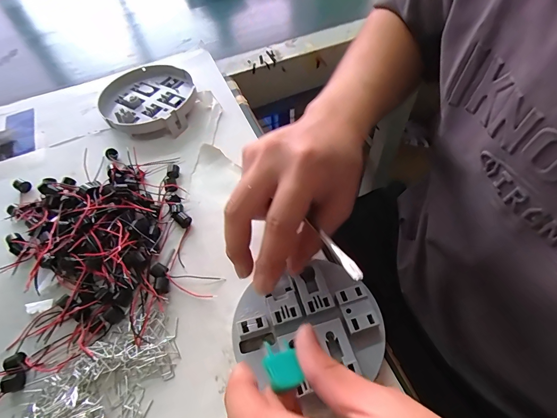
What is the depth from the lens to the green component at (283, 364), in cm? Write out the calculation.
Edge pixels: (266, 342), (285, 392)
Real size across the line of sight ≈ 2.9 cm
Apparent size = √((285 − 266)² + (392 − 342)²) = 53 px
Focal length ≈ 330 px
Distance = focal length × real size ÷ apparent size = 330 × 2.9 ÷ 53 = 18.1 cm
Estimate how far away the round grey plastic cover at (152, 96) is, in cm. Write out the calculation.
Edge pixels: (97, 100), (195, 100)
Real size across the line of sight ≈ 11.1 cm
Apparent size = 195 − 97 = 98 px
Distance = focal length × real size ÷ apparent size = 330 × 11.1 ÷ 98 = 37.4 cm
